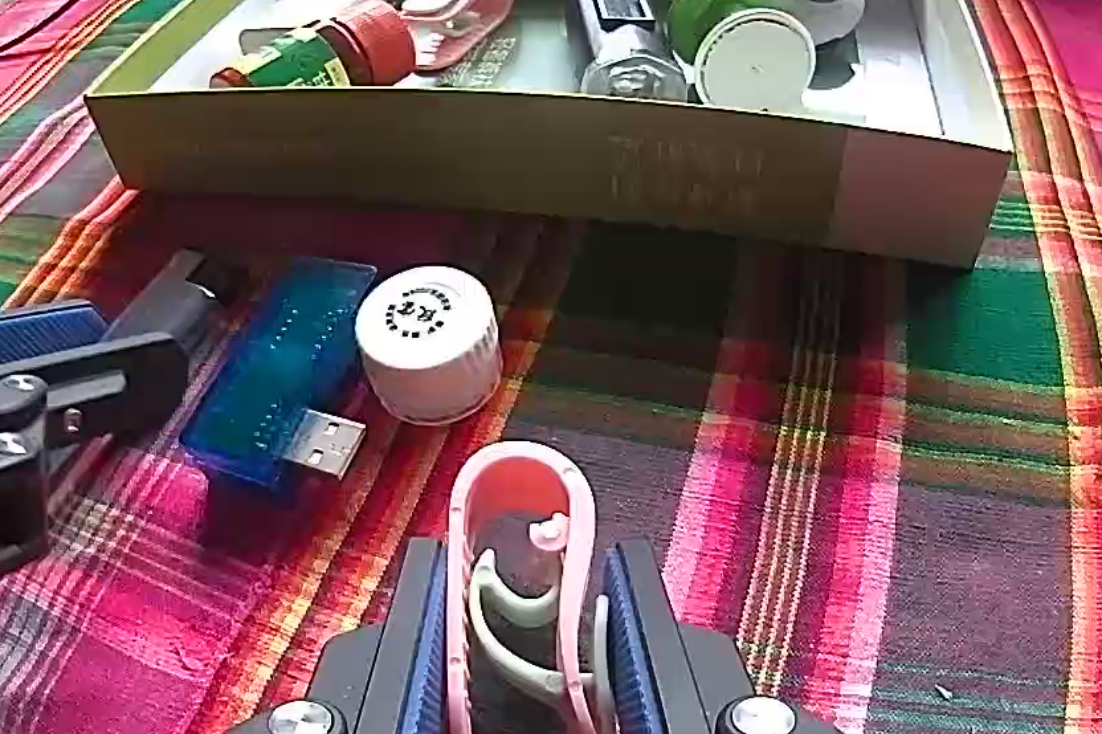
Input: Does the white bottle cap @ (425, 329) measure less than 0.01 meters from side to side? (yes/no)
Output: No
Input: How far is the white bottle cap @ (425, 329) from where the picture was taken?
Output: Approx. 0.153 meters
